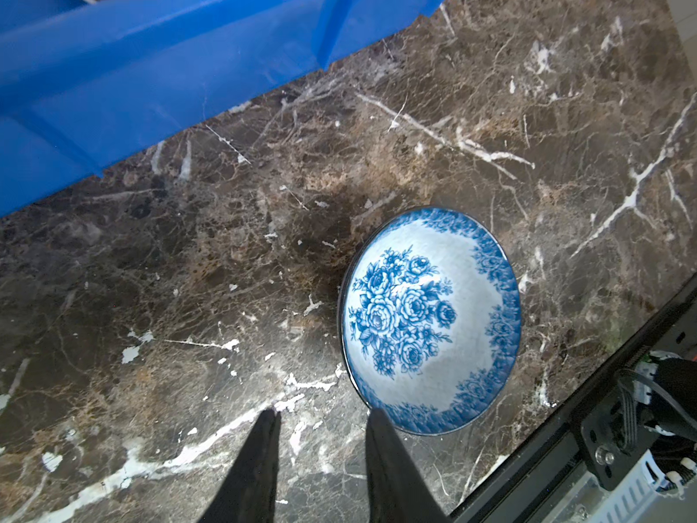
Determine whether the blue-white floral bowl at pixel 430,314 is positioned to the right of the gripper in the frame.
yes

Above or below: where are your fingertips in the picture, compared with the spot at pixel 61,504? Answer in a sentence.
In the picture, the fingertips are above the spot at pixel 61,504.

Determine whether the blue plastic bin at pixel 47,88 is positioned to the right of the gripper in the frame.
no

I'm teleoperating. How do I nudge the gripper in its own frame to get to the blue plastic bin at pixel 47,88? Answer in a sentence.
Move the gripper 8.2cm left, 9.2cm up and 4.1cm forward.

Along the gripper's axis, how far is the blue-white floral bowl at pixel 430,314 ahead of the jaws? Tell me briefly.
Still 11.3cm.

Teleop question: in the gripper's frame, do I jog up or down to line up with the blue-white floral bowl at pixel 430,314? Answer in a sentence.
Move down.

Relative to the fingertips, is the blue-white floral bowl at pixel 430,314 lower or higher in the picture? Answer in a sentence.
The blue-white floral bowl at pixel 430,314 is higher in the picture.

